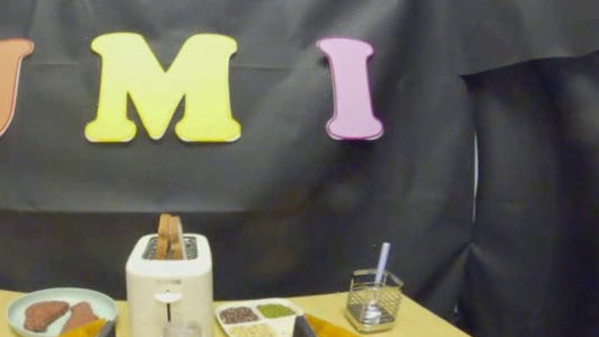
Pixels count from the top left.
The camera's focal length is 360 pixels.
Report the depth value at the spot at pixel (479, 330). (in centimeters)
96.2 centimeters

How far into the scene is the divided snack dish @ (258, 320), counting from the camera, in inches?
22.1 inches

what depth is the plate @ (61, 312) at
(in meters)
0.465 meters

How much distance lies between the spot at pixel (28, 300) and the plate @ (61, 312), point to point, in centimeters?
7.7 centimeters

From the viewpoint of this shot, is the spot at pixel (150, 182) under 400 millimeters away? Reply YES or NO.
NO

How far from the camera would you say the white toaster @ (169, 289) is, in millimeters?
428 millimeters

